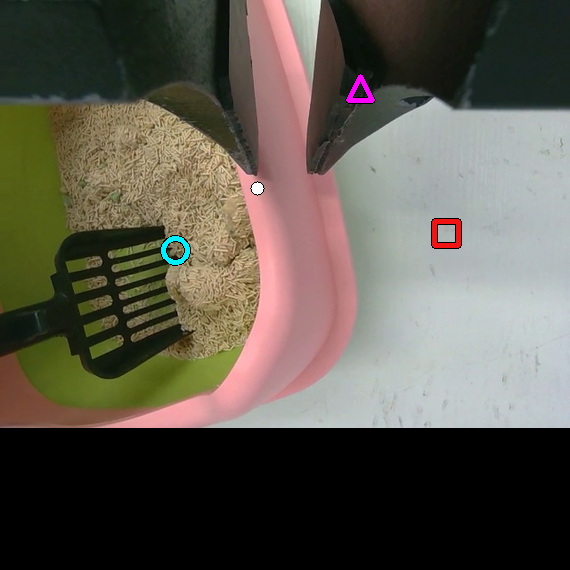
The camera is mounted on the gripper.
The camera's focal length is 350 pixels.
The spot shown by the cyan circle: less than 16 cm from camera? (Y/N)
N
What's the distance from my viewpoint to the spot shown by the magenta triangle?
~6.0 cm
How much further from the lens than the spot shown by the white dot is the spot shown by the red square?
~11.1 cm
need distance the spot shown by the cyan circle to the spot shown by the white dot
~17.2 cm
